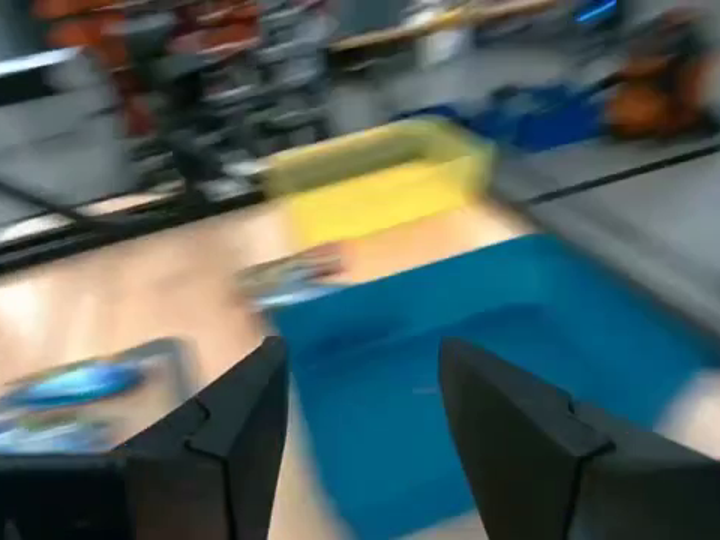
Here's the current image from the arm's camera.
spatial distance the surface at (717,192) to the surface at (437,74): 2.0 m
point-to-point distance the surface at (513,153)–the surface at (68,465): 2.9 m
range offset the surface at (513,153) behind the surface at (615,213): 0.6 m
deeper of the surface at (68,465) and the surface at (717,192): the surface at (717,192)
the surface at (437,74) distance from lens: 3.5 m
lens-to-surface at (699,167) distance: 2.4 m
